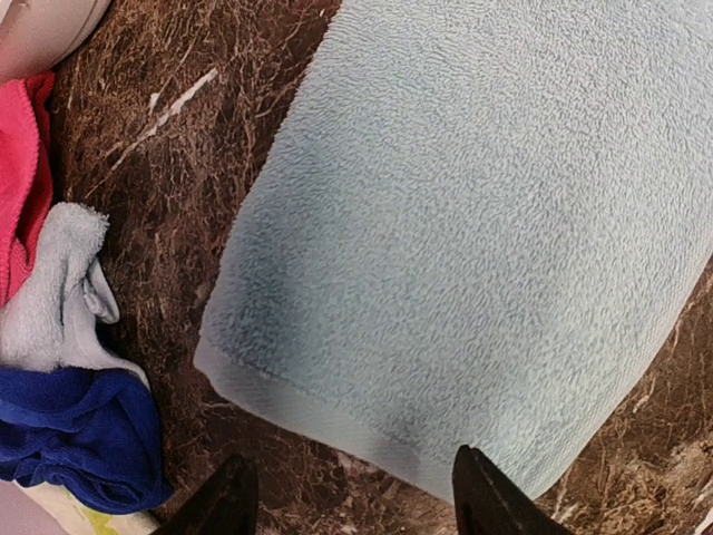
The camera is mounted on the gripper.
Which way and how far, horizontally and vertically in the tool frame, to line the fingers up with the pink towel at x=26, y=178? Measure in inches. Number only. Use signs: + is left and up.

[6.9, 2.8]

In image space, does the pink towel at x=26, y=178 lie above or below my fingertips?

above

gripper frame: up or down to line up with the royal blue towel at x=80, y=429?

down

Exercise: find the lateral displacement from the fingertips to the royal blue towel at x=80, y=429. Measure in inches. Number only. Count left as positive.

6.3

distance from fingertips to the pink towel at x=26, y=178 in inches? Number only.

8.2

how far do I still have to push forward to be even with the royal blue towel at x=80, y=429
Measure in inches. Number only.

2.2

